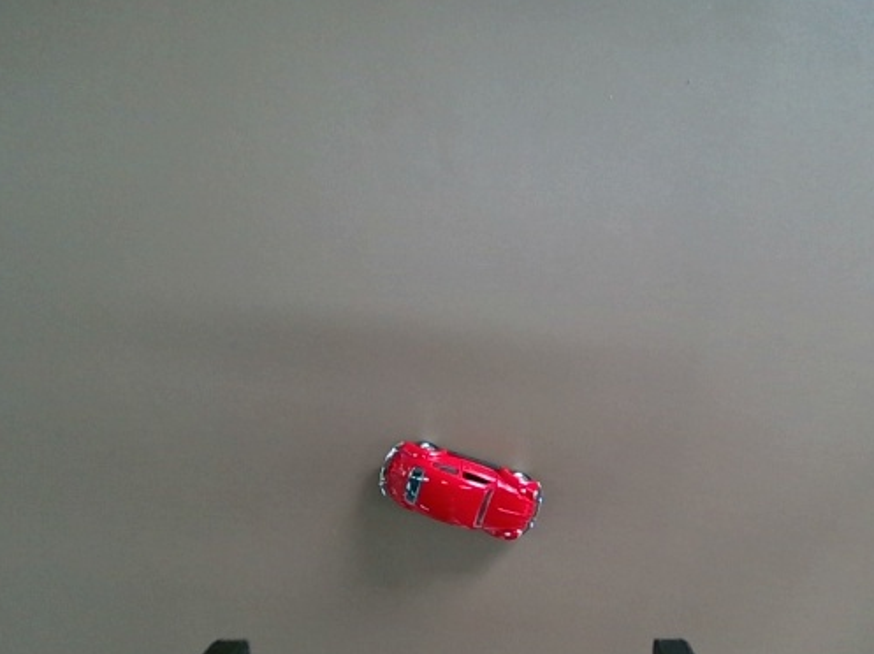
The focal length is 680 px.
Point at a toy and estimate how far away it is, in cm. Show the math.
Location: (459, 487)
Edge pixels: (382, 465), (534, 513)
Size in pixels = sqrt((534 - 382)^2 + (513 - 465)^2) = 159 px
Actual size ≈ 11.0 cm
Distance from the camera = focal length * actual size / size in pixels = 680 * 11.0 / 159 = 47.0 cm
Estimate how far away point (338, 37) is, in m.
0.417
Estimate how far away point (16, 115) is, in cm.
42.1
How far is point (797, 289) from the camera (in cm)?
46.3
